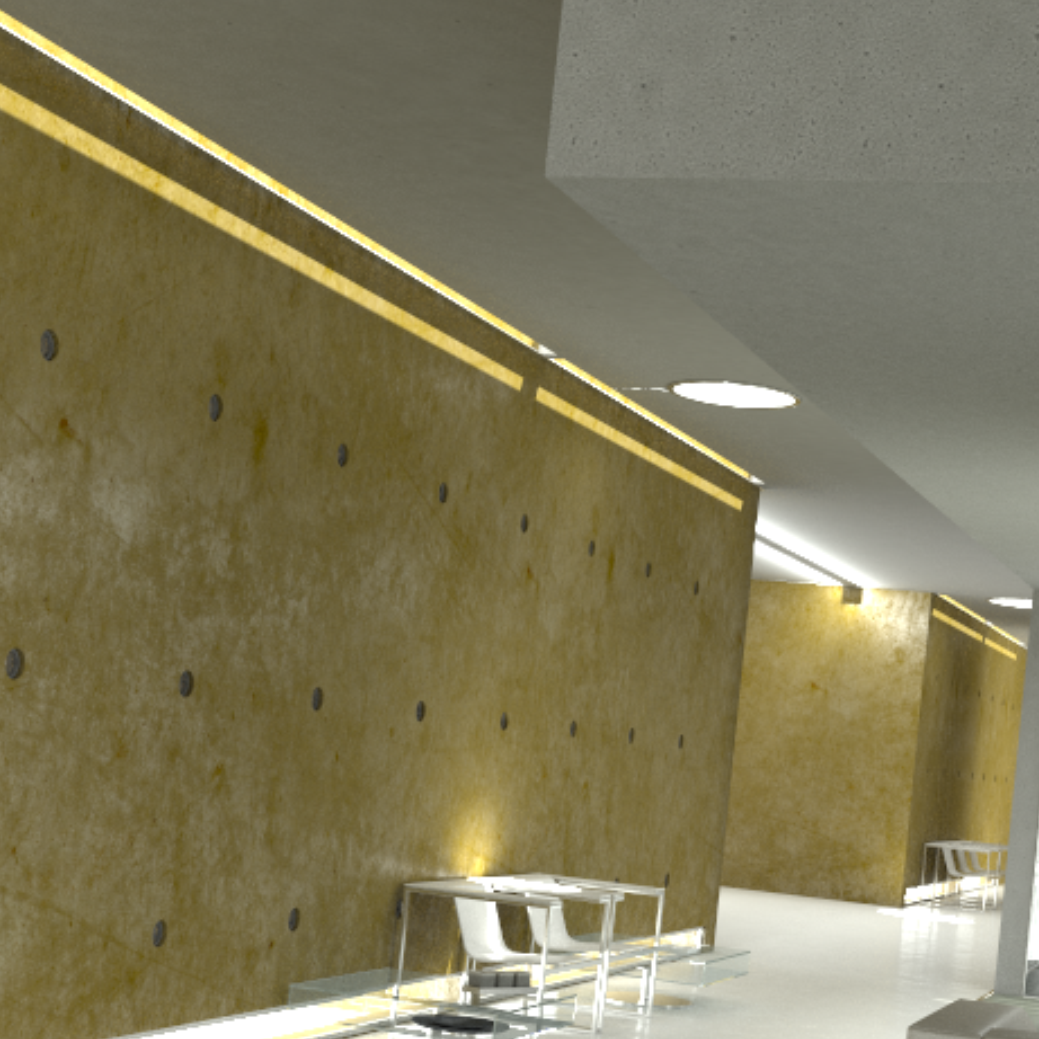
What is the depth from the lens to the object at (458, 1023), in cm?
808.1
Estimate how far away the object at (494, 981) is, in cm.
842.4
